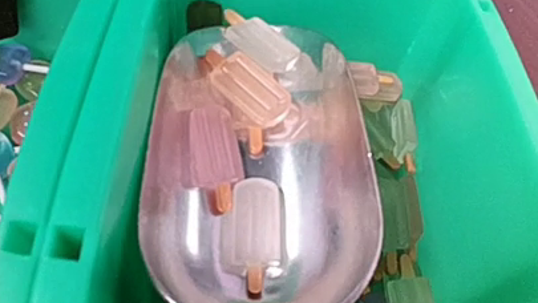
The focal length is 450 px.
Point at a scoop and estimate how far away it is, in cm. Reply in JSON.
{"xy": [267, 301], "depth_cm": 8.9}
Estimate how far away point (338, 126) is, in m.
0.119
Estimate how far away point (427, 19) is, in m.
0.175
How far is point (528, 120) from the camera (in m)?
0.110
